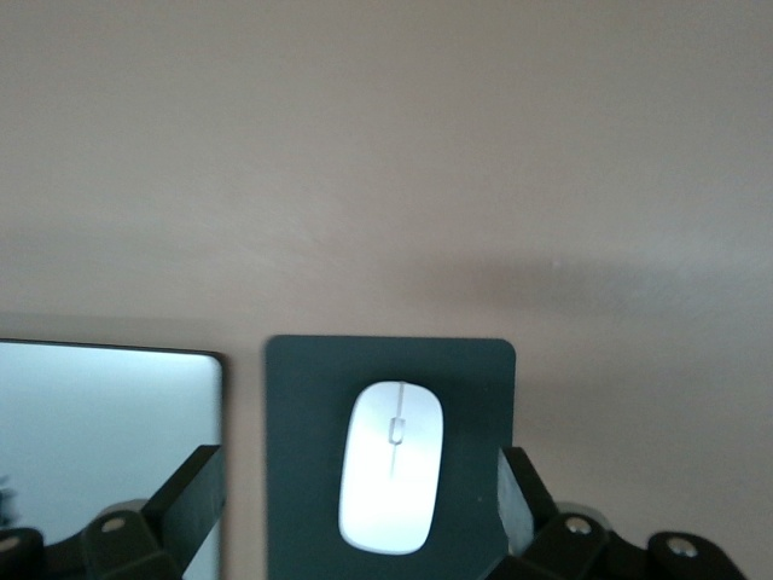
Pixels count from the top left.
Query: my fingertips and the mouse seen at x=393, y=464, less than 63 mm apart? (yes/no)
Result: no
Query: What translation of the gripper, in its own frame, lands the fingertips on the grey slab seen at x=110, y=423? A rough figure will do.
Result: 172 mm left, then 33 mm down, then 134 mm forward
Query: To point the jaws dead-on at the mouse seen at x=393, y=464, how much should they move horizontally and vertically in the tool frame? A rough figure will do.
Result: 12 mm right, then 51 mm down
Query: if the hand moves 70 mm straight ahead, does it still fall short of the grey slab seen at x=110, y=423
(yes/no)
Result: yes
